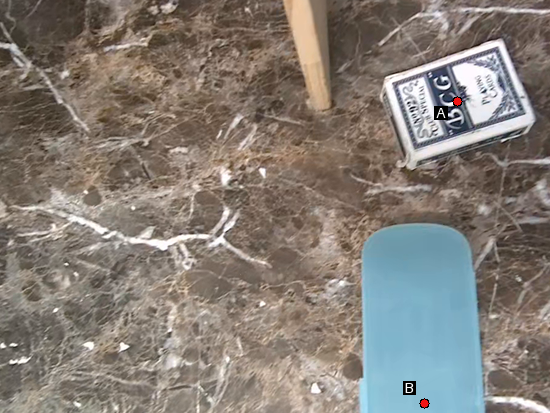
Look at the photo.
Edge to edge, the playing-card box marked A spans 9 centimetres.
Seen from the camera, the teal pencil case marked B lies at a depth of 26 centimetres.
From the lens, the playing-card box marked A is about 29 centimetres away.
